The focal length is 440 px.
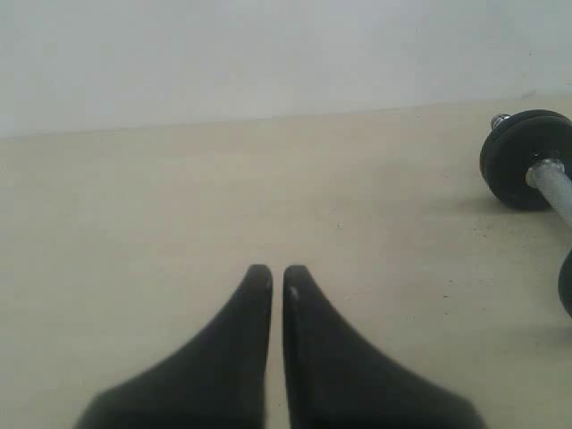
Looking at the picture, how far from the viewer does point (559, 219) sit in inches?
16.21

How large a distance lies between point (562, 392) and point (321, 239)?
21.5 centimetres

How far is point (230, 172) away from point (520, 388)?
37.9 centimetres

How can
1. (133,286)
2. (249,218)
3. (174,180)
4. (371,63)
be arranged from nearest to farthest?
(133,286) → (249,218) → (174,180) → (371,63)

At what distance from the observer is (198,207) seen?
488 mm

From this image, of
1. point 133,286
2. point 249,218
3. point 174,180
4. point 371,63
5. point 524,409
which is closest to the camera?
point 524,409

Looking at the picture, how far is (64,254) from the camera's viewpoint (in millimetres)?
437

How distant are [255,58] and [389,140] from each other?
225mm

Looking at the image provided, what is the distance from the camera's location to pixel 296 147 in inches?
23.41

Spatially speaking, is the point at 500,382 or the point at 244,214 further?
the point at 244,214

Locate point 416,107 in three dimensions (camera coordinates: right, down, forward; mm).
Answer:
(201, -132, 668)

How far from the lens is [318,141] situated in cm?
60.2

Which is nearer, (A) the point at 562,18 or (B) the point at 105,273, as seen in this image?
(B) the point at 105,273

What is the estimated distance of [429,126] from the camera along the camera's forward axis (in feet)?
1.99

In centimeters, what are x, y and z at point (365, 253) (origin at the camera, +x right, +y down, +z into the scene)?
(7.4, 5.3, 39.8)

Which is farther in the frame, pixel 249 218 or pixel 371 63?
pixel 371 63

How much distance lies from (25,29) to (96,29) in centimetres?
9.7

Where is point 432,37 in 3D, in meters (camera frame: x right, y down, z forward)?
(0.206, -0.219, 0.617)

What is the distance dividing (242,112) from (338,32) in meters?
0.18

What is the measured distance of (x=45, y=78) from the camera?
64.6 cm

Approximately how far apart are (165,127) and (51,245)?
0.955 feet

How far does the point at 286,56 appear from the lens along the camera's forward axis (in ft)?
2.08

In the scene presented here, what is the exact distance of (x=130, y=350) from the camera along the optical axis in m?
0.33
